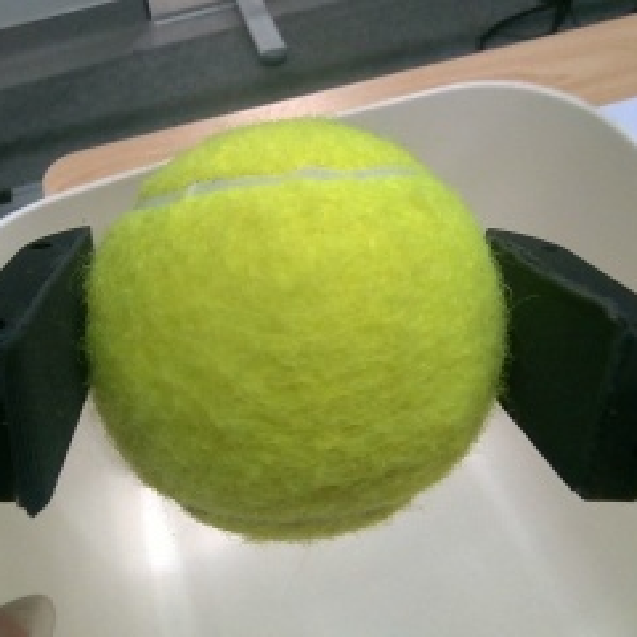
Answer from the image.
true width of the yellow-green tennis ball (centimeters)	6.7
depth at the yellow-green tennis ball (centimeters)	7.8
